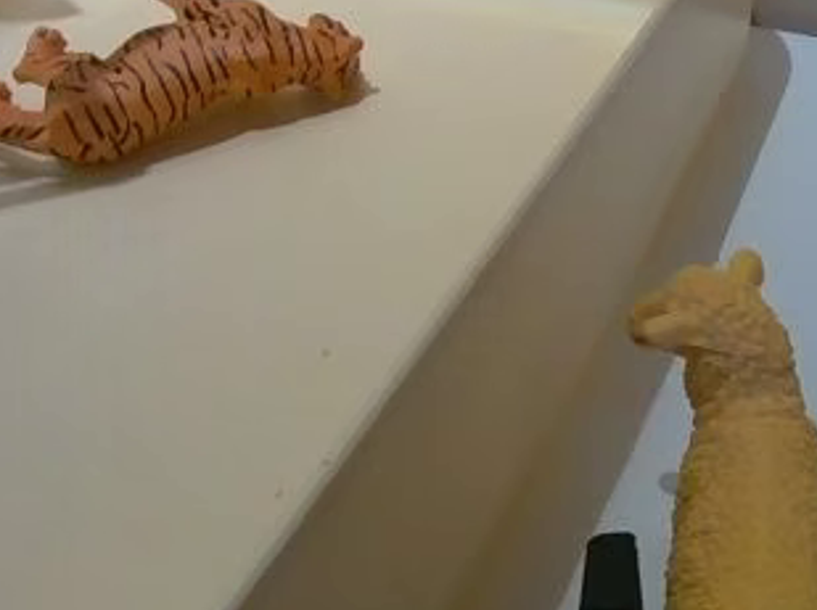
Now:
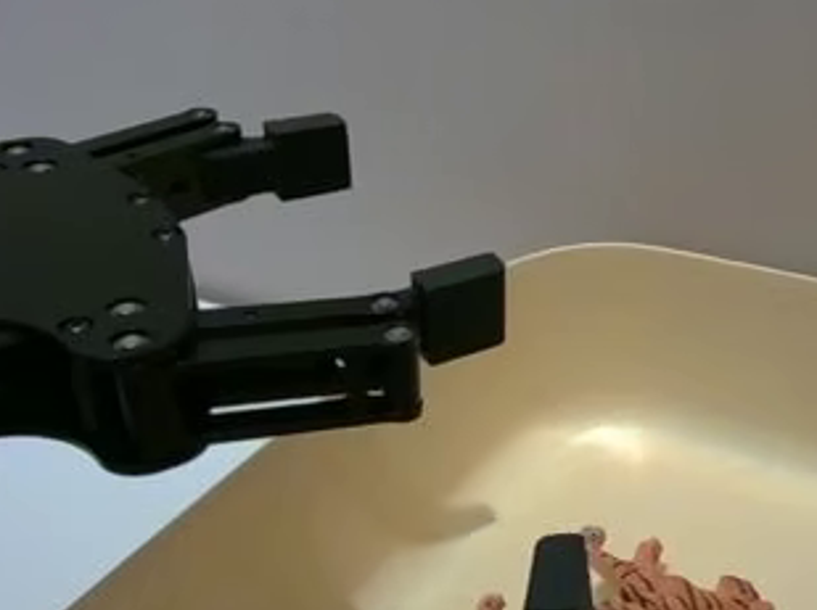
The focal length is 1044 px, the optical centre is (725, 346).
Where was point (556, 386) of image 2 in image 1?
out of view
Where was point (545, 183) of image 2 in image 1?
out of view
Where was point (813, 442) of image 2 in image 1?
out of view
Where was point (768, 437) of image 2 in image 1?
out of view
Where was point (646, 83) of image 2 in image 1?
out of view
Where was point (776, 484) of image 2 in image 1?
out of view
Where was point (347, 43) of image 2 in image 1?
out of view
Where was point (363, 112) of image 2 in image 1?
out of view
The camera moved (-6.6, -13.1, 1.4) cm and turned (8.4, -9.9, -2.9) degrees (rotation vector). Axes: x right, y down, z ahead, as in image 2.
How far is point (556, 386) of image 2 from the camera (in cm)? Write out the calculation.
Same point in image 1: out of view, so can't triangulate
Depth by eye ≈ 39.8 cm
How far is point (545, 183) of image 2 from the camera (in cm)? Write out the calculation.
Same point in image 1: out of view, so can't triangulate
Depth by eye ≈ 38.4 cm
